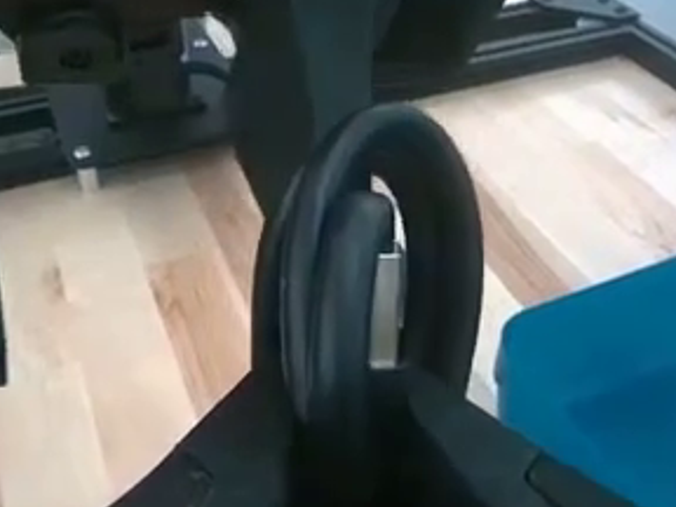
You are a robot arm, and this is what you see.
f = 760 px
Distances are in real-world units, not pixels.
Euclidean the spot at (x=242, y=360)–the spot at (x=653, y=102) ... 36.7 cm
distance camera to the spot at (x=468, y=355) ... 11.2 cm
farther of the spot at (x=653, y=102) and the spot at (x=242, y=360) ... The spot at (x=653, y=102)
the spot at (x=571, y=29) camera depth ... 61.5 cm
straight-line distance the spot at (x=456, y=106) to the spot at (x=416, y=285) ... 45.3 cm
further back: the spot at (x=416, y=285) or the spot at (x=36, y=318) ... The spot at (x=36, y=318)
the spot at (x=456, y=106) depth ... 54.5 cm
